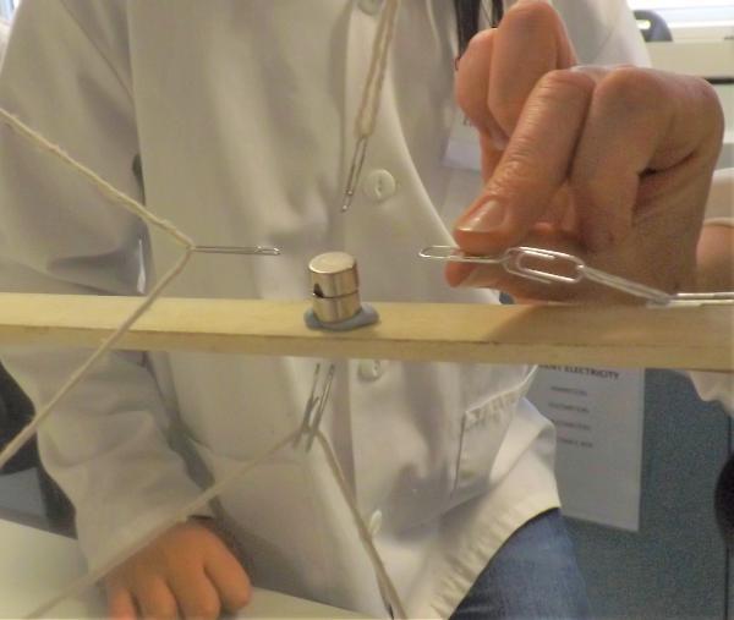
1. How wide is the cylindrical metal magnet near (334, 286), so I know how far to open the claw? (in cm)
Approximately 1.8cm
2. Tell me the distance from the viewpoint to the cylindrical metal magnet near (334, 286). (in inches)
Approximately 19.5in
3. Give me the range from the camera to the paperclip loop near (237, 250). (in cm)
Approximately 52.3cm
